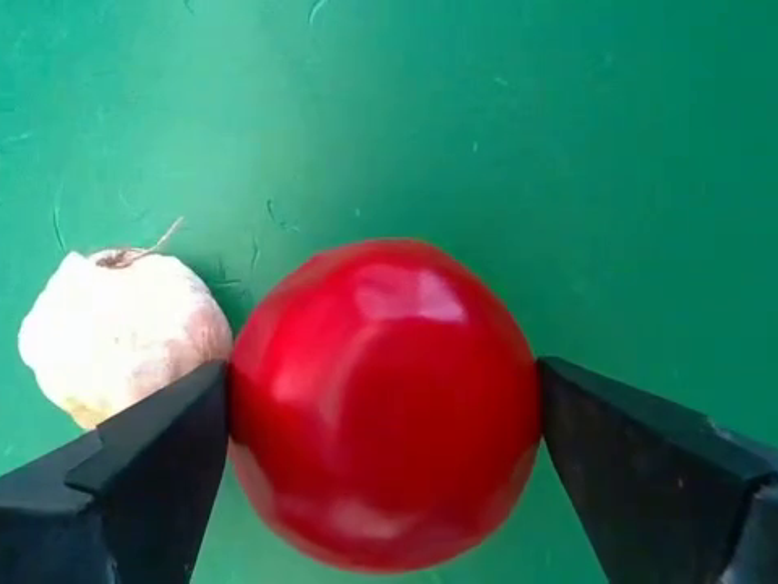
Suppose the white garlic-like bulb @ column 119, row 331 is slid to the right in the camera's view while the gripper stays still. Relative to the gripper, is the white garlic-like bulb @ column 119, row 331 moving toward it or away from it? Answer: toward it
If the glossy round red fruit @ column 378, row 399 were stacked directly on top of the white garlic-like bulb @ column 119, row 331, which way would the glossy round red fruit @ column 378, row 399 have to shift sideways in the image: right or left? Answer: left
